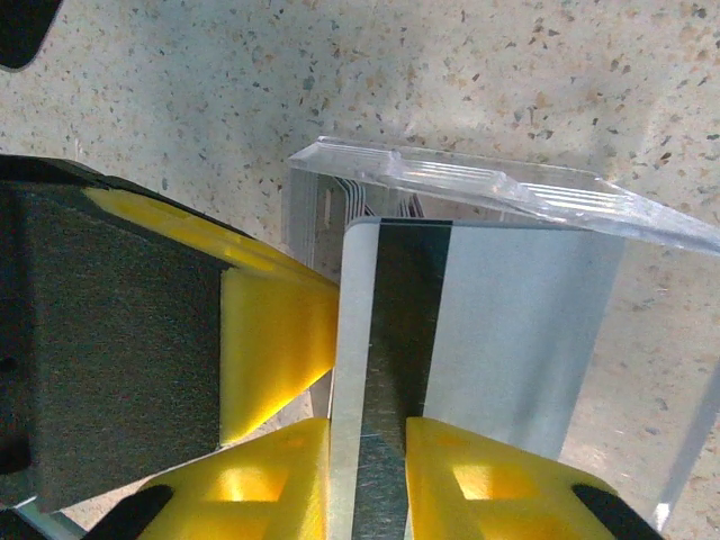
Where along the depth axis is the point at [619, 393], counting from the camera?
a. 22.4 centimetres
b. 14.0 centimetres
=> b.
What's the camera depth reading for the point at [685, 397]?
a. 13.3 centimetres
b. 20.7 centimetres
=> a.
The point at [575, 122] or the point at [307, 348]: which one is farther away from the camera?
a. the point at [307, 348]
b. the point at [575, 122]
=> b.
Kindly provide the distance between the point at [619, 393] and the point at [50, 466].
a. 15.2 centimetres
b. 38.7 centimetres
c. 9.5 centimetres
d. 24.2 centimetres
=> a.
